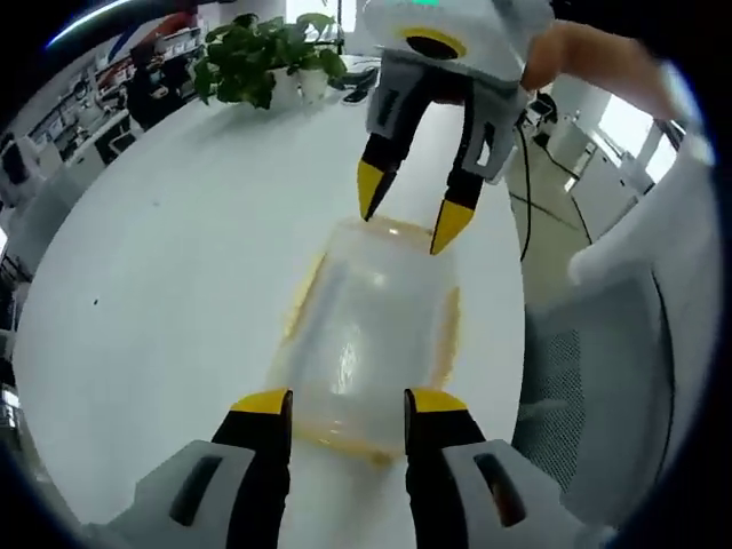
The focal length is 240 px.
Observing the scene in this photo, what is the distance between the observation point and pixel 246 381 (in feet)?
0.653

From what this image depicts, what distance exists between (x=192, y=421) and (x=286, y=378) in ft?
0.397

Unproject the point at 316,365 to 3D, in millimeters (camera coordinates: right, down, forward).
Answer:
(-41, 81, 212)

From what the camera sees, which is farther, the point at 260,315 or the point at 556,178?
the point at 556,178

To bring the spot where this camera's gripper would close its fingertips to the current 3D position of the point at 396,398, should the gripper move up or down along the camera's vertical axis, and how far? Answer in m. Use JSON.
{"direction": "down", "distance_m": 0.058}

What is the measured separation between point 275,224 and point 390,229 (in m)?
0.148

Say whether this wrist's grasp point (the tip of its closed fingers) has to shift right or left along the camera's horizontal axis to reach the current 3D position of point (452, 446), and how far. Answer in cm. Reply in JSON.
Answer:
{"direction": "right", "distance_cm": 3.2}

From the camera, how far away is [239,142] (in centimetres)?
41.8

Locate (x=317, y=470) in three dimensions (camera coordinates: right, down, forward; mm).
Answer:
(-38, 170, 162)

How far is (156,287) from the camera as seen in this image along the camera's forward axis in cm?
24.2

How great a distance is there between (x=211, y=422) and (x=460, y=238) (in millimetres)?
361

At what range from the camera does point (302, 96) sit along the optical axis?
478 millimetres

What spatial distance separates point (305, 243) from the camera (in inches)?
11.06

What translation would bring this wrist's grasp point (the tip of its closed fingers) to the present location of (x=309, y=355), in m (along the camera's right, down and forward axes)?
(-0.046, 0.022, 0.092)

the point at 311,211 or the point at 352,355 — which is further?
the point at 311,211

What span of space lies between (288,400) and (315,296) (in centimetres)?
15.6

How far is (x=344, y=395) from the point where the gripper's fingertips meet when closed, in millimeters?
93

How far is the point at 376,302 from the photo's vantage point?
24.7 cm

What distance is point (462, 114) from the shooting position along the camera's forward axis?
1.791ft

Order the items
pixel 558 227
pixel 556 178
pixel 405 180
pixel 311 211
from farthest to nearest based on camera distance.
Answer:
pixel 556 178, pixel 558 227, pixel 405 180, pixel 311 211

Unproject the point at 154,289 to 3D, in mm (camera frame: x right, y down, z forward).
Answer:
(-280, 16, 241)

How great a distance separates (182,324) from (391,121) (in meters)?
0.290

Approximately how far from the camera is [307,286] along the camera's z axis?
0.252m

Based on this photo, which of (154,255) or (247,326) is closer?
(247,326)

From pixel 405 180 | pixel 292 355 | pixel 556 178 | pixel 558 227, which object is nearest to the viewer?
pixel 292 355

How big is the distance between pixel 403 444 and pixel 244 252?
0.272 m

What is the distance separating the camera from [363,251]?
278 mm
